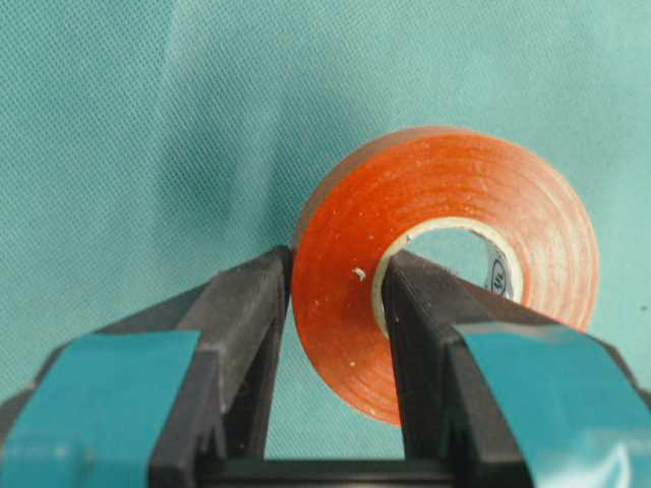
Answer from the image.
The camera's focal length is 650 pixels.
What's the range from the camera to the spot at pixel (576, 95)?
1: 11.8 cm
2: 22.4 cm
2
What's the depth of the spot at pixel (376, 339) in this frame?
1: 1.8 cm
2: 3.6 cm
3: 7.3 cm
4: 14.7 cm
4
Tell me the distance from the viewpoint to the spot at pixel (346, 388).
1: 15.1 cm
2: 6.7 cm
3: 22.6 cm
4: 10.0 cm
1
Looking at this photo, what's the depth of the spot at pixel (195, 373)?
1: 14.8 cm
2: 26.7 cm
3: 8.2 cm
4: 48.1 cm
3
For this image, determine the depth of the spot at pixel (200, 192).
1: 37.8 cm
2: 20.2 cm
3: 70.8 cm
2
